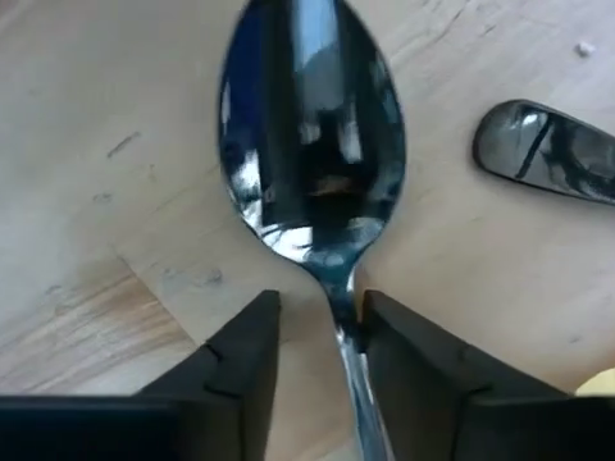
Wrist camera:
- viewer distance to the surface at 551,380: 0.12 metres
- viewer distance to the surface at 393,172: 0.09 metres
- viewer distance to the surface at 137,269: 0.10 metres
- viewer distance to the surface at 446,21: 0.10 metres
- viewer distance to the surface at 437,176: 0.10 metres
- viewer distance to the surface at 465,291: 0.11 metres
